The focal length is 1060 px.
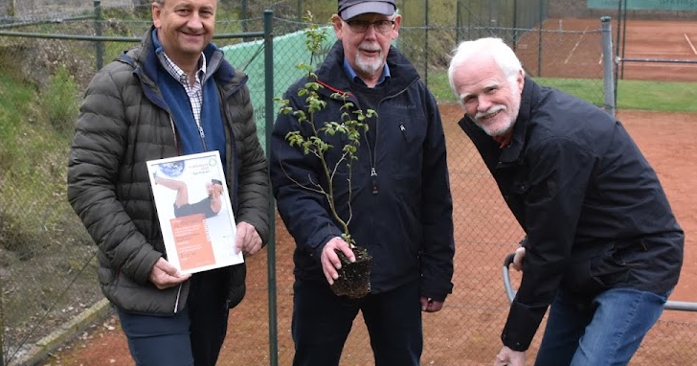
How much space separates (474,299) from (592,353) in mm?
6688

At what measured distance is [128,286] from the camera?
11.8 ft

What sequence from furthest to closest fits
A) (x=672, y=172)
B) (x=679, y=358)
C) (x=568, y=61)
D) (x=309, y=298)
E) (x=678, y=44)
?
(x=678, y=44), (x=568, y=61), (x=672, y=172), (x=679, y=358), (x=309, y=298)

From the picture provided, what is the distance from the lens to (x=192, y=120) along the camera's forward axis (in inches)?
149

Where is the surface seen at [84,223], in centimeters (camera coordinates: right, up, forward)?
(-86, -13, 352)

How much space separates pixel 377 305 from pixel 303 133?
0.72m

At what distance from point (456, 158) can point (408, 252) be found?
1339cm

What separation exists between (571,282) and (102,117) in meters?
1.68

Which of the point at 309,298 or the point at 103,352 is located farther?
the point at 103,352

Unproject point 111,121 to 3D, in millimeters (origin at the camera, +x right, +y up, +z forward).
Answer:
(-788, 205, 3587)

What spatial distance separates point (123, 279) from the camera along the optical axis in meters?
3.61

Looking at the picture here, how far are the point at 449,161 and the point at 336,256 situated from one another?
1341 centimetres

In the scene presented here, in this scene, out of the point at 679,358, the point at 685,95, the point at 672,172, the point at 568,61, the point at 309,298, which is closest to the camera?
the point at 309,298

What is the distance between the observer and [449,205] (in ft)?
13.8

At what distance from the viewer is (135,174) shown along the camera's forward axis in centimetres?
366

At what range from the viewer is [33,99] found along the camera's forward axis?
12129 mm

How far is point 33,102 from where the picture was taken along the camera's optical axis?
12.3m

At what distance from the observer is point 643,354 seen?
27.8 ft

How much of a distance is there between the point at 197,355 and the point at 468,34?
2314 cm

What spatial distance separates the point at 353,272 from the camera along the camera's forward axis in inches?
152

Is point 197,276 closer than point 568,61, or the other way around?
point 197,276

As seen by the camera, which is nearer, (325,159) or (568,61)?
(325,159)

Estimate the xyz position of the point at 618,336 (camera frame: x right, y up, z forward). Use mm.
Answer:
(888, -507, 3469)
